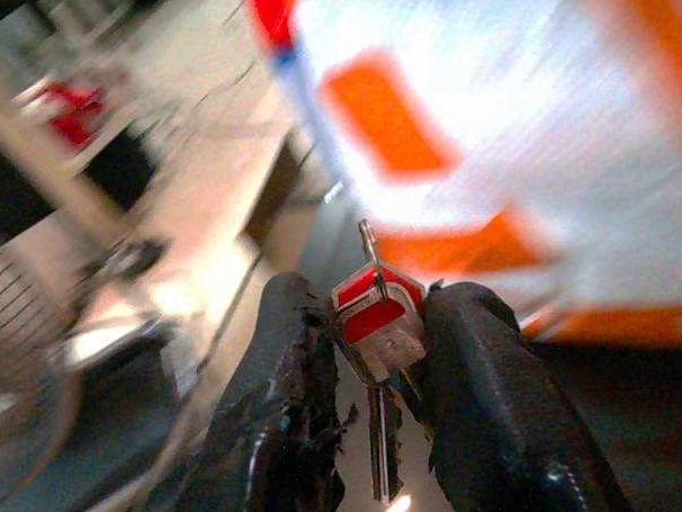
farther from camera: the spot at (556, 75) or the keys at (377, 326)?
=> The spot at (556, 75)
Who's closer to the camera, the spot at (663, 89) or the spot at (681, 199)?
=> The spot at (663, 89)
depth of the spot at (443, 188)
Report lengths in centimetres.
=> 17.7 cm
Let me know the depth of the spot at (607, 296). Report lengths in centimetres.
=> 18.1 cm
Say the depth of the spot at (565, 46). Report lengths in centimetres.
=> 11.8 cm
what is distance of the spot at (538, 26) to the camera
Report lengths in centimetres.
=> 11.8 cm
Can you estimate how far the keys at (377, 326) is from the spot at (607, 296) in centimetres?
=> 13.4 cm
